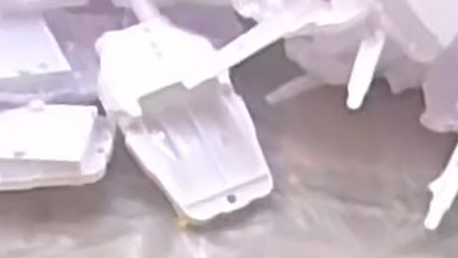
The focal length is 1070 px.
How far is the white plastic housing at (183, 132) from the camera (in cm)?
52.4
